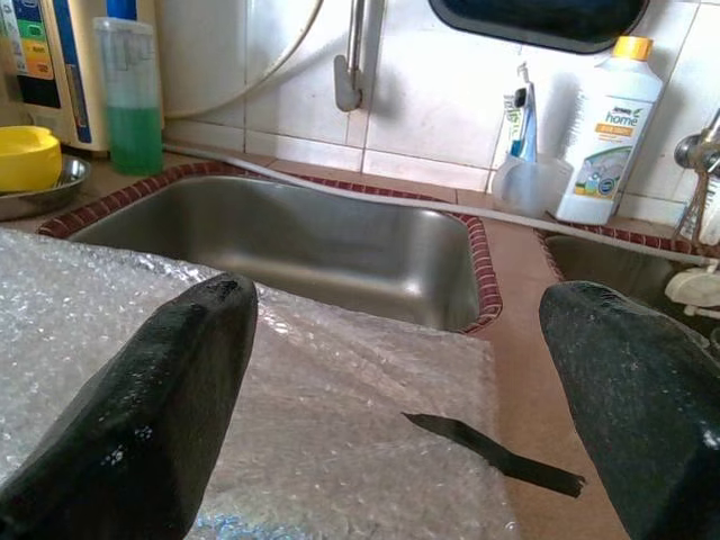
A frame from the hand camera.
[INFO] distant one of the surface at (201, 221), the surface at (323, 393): The surface at (201, 221).
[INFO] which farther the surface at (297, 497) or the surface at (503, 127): The surface at (503, 127).
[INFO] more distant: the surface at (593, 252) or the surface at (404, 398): The surface at (593, 252).
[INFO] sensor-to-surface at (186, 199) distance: 62.3 cm.
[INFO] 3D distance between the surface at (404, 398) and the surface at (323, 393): 4.6 cm.
